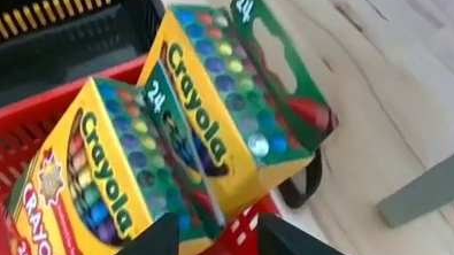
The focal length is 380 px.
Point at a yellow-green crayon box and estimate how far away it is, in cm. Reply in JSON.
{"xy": [260, 123], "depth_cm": 12.3}
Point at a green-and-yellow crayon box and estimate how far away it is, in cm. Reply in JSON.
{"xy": [97, 188], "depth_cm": 13.6}
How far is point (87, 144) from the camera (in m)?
0.14
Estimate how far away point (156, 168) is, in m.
0.13
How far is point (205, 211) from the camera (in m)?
0.13
